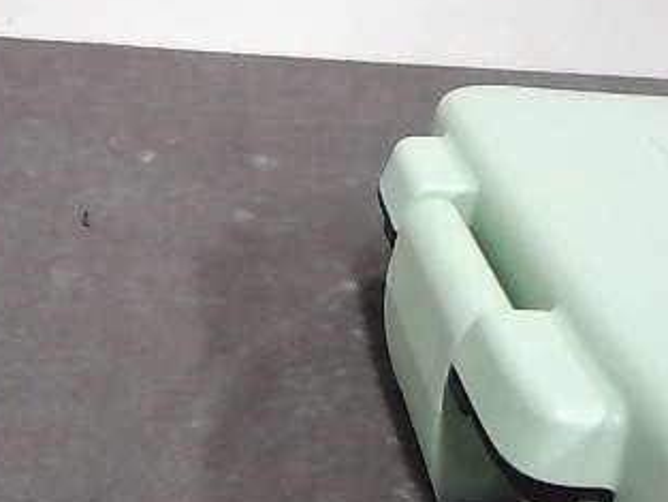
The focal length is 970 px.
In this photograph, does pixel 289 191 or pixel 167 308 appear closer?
pixel 167 308

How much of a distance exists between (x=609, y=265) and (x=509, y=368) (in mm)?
50

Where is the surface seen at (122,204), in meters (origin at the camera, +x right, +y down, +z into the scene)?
(-0.102, -0.023, 0.468)

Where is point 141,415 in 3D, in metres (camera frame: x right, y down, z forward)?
(-0.066, 0.056, 0.326)

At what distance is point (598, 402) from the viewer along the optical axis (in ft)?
0.753

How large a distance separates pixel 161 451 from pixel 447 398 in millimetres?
98

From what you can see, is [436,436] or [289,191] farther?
[289,191]

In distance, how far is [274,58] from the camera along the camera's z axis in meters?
0.709

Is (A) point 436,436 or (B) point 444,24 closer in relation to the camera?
(A) point 436,436

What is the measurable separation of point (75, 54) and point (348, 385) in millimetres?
400

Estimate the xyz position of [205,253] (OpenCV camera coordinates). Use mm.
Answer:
(-58, 1, 436)

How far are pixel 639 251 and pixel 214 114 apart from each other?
35.9cm

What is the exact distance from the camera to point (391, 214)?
357 millimetres

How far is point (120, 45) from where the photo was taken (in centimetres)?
69.4

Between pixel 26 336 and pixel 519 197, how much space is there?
0.186m

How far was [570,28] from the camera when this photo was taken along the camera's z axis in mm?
741

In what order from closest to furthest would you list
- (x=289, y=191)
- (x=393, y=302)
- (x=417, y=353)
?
(x=417, y=353) → (x=393, y=302) → (x=289, y=191)

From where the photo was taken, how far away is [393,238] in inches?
14.10

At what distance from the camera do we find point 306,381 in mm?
357

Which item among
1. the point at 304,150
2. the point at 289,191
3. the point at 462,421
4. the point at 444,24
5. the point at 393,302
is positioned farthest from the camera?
the point at 444,24

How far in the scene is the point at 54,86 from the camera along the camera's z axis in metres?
0.606

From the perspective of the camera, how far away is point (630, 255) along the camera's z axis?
283 mm

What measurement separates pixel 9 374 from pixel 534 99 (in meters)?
0.227
